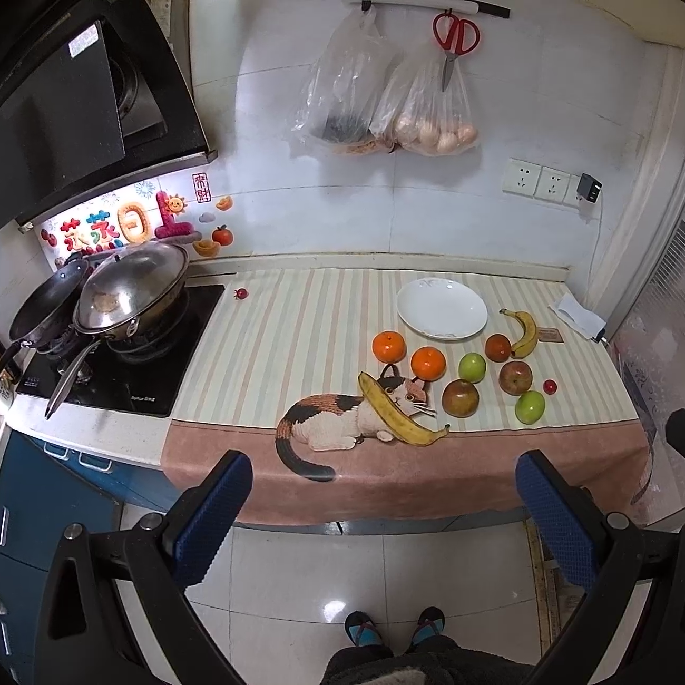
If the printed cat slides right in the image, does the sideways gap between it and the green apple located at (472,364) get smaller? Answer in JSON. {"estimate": "yes"}
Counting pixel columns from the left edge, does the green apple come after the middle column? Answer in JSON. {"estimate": "yes"}
